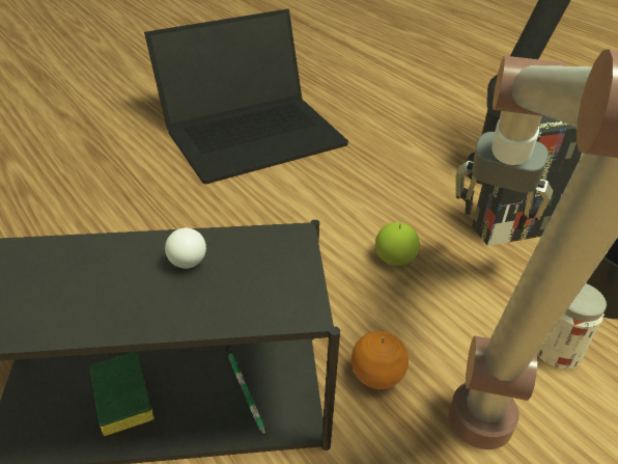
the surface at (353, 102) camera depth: 1.383 m
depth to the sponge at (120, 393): 0.712 m
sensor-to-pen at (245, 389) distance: 0.743 m
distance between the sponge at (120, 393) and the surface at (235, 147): 0.611 m
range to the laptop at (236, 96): 1.294 m
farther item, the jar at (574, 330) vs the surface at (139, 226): the surface at (139, 226)
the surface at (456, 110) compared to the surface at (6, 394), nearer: the surface at (6, 394)
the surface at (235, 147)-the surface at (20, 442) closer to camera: the surface at (20, 442)
